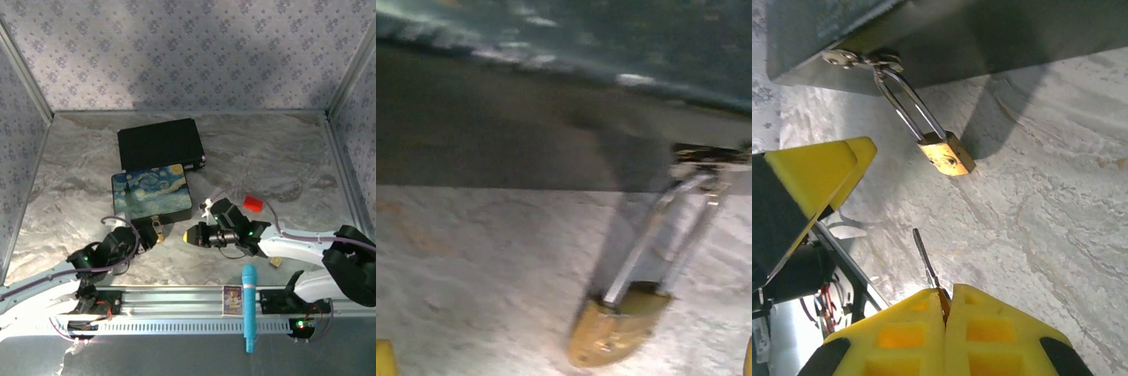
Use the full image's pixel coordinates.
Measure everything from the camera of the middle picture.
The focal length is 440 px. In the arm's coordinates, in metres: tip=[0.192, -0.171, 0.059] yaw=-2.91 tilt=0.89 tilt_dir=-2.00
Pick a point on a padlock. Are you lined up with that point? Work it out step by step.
Padlock: at (618, 323)
Spot straight below the gripper: (475, 343)
Offset right in the image ~ 0.034 m
Offset up in the image ~ 0.005 m
Image right, in the arm's axes = (cos(yaw), sin(yaw)) = (cos(-2.91), sin(-2.91)) = (-0.973, -0.230)
Image up, in the arm's axes = (-sin(yaw), cos(yaw)) = (0.230, -0.973)
Move = offset right * image right + offset up * image up = 0.034 * (-0.973, -0.230) + 0.005 * (0.230, -0.973) = (-0.032, -0.013) m
Target = tip + move = (0.192, -0.171) + (-0.032, -0.013) = (0.160, -0.184) m
Distance to move = sqrt((-0.032)**2 + (-0.013)**2) = 0.035 m
Lined up (within 0.02 m)? 0.035 >= 0.02, so no
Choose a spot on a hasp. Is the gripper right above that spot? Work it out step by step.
Hasp: at (736, 153)
Spot straight below the gripper: (475, 343)
Offset right in the image ~ 0.028 m
Offset up in the image ~ 0.044 m
Image right, in the arm's axes = (cos(yaw), sin(yaw)) = (cos(-2.91), sin(-2.91)) = (-0.973, -0.230)
Image up, in the arm's axes = (-sin(yaw), cos(yaw)) = (0.230, -0.973)
Move = offset right * image right + offset up * image up = 0.028 * (-0.973, -0.230) + 0.044 * (0.230, -0.973) = (-0.017, -0.049) m
Target = tip + move = (0.192, -0.171) + (-0.017, -0.049) = (0.175, -0.220) m
Distance to move = sqrt((-0.017)**2 + (-0.049)**2) = 0.052 m
Lined up (within 0.02 m)? 0.052 >= 0.02, so no
